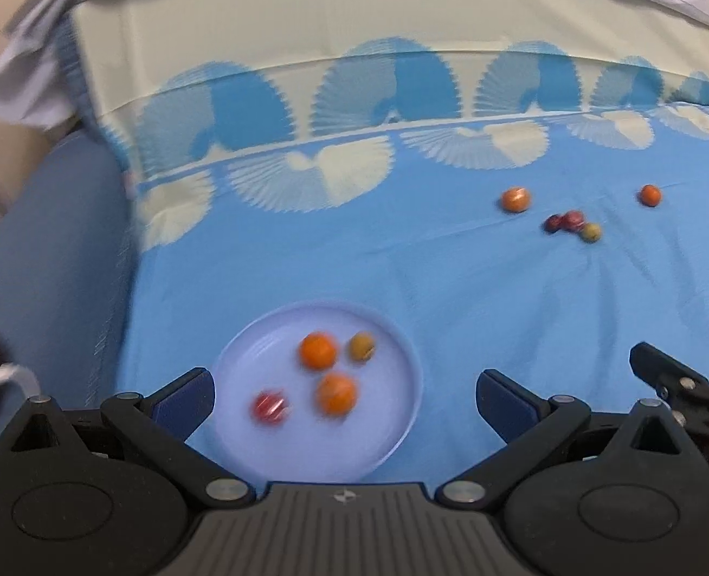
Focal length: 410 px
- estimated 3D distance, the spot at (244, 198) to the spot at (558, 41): 676 millimetres.
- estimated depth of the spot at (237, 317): 457 millimetres.
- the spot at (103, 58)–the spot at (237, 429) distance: 600 millimetres.
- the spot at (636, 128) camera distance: 654 millimetres.
